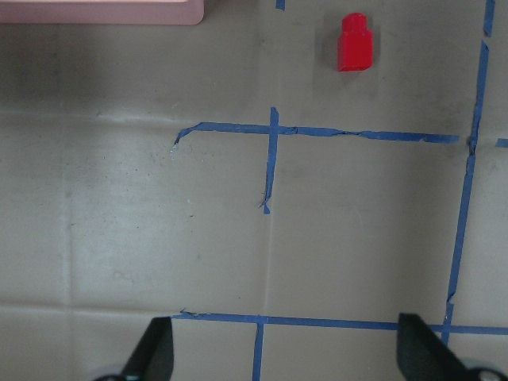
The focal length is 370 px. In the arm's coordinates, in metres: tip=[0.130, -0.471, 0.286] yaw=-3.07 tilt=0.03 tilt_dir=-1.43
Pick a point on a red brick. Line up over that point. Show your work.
Red brick: pixel (354, 42)
Spot straight below the gripper: (266, 217)
Gap right in the image ≈ 0.096 m
Gap up in the image ≈ 0.196 m
Image right, in the arm's axes = (cos(yaw), sin(yaw)) = (cos(-3.07), sin(-3.07)) = (-0.997, -0.072)
Image up, in the arm's axes = (-sin(yaw), cos(yaw)) = (0.072, -0.997)
Move = gap right × image right + gap up × image up = 0.096 × (-0.997, -0.072) + 0.196 × (0.072, -0.997) = (-0.082, -0.202) m
New position = tip + move = (0.130, -0.471) + (-0.082, -0.202) = (0.048, -0.673) m
Distance to move = √((-0.082)² + (-0.202)²) = 0.218 m
Lined up before moving (within 0.02 m)? 0.218 ≥ 0.02, so no
